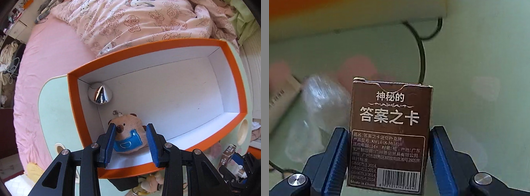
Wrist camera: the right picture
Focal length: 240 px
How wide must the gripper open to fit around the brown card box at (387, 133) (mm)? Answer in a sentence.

The physical width of the brown card box at (387, 133) comes out to 38 mm.

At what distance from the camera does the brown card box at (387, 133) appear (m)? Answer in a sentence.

Relative to the camera, the brown card box at (387, 133) sits at a depth of 0.11 m.

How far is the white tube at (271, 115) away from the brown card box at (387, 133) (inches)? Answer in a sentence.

Going straight from the white tube at (271, 115) to the brown card box at (387, 133) covers 5 in.

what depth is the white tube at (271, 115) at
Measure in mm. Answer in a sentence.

In camera coordinates, the white tube at (271, 115) has a depth of 188 mm.

